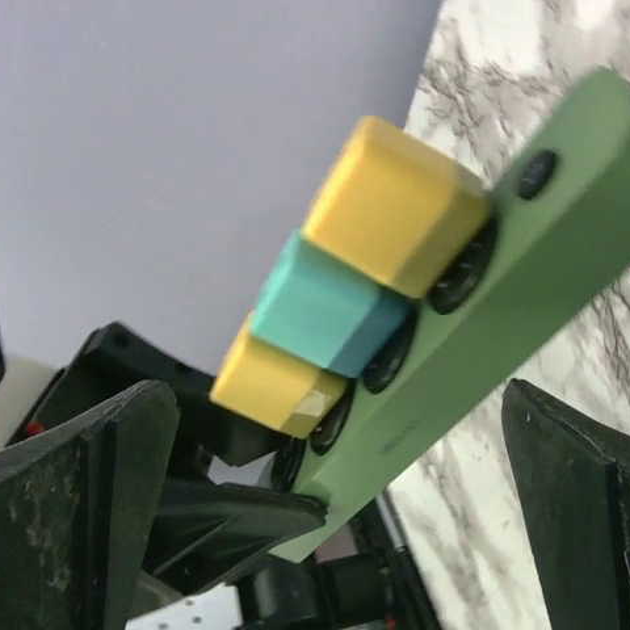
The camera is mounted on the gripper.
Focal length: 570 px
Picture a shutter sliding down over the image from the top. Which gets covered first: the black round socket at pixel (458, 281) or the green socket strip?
the green socket strip
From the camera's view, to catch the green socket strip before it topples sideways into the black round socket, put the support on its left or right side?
left
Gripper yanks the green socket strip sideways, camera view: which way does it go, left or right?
left
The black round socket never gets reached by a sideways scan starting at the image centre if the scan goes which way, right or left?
left
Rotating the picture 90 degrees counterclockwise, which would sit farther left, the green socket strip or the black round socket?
the green socket strip
